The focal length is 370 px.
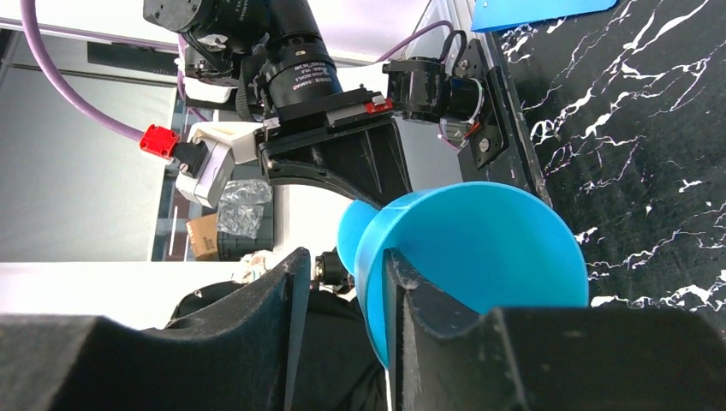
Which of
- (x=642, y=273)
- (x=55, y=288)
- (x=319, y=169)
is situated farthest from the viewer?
(x=55, y=288)

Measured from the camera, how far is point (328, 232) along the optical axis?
2.39m

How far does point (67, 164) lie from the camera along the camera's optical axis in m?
2.43

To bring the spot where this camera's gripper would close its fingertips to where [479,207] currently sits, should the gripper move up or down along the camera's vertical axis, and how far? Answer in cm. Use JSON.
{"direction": "up", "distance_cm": 1.8}

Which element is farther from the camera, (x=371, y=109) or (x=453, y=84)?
(x=453, y=84)

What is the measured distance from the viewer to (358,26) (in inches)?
30.47

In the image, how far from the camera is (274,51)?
274 millimetres

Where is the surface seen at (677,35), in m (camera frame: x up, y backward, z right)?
(0.139, -0.294, 0.251)

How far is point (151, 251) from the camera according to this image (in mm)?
2384

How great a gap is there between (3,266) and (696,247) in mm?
2826

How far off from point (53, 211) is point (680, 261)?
3.00 metres

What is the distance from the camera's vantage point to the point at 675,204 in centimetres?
29.2

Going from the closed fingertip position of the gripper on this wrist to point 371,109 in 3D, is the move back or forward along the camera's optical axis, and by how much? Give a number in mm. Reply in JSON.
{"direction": "forward", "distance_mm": 120}

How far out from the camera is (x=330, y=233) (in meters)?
2.39

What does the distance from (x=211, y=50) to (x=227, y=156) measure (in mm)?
83

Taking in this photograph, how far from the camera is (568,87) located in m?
0.40

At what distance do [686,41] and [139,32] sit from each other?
0.83 metres

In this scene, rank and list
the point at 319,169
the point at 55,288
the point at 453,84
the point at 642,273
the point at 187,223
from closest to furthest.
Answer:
the point at 319,169, the point at 642,273, the point at 453,84, the point at 55,288, the point at 187,223

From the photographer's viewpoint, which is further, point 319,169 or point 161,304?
point 161,304

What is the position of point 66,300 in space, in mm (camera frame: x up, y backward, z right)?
(-502, -2010, -1629)

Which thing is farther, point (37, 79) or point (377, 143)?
point (37, 79)

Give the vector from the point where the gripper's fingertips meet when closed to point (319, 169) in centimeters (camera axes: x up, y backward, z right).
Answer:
(4.5, -11.3, -2.3)

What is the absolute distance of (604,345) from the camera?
0.03 m

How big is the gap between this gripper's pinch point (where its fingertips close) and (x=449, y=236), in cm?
4.9

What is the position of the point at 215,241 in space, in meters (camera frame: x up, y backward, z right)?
(-0.205, -2.325, -0.931)

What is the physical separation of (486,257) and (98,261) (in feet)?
8.98

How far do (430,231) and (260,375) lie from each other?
4.00 inches
